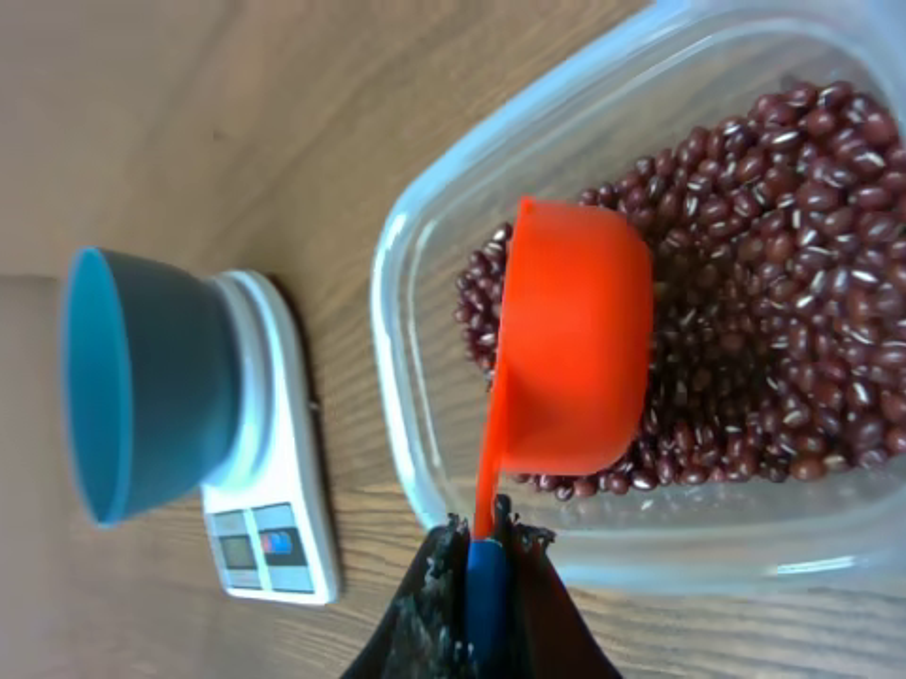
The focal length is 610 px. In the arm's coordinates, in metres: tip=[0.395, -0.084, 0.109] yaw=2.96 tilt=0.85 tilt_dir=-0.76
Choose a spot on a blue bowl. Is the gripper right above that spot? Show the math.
Blue bowl: at (148, 332)
Spot straight below the gripper: (737, 471)
Error right in the image ≈ -0.287 m
Error up in the image ≈ 0.035 m
Image right, in the arm's axes = (cos(yaw), sin(yaw)) = (cos(2.96), sin(2.96)) = (-0.984, 0.181)
Image up, in the arm's axes = (-sin(yaw), cos(yaw)) = (-0.181, -0.984)
Move = error right × image right + error up × image up = -0.287 × (-0.984, 0.181) + 0.035 × (-0.181, -0.984) = (0.276, -0.086) m
Goal = tip + move = (0.395, -0.084) + (0.276, -0.086) = (0.671, -0.170) m
Distance to move = √(0.276² + (-0.086)²) = 0.289 m
Lined up (within 0.02 m)? 0.289 ≥ 0.02, so no
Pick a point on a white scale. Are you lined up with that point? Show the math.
White scale: at (265, 496)
Spot straight below the gripper: (737, 471)
Error right in the image ≈ -0.305 m
Error up in the image ≈ -0.067 m
Image right, in the arm's axes = (cos(yaw), sin(yaw)) = (cos(2.96), sin(2.96)) = (-0.984, 0.181)
Image up, in the arm's axes = (-sin(yaw), cos(yaw)) = (-0.181, -0.984)
Move = error right × image right + error up × image up = -0.305 × (-0.984, 0.181) + (-0.067) × (-0.181, -0.984) = (0.312, 0.011) m
Goal = tip + move = (0.395, -0.084) + (0.312, 0.011) = (0.707, -0.073) m
Distance to move = √(0.312² + 0.011²) = 0.312 m
Lined up (within 0.02 m)? 0.312 ≥ 0.02, so no
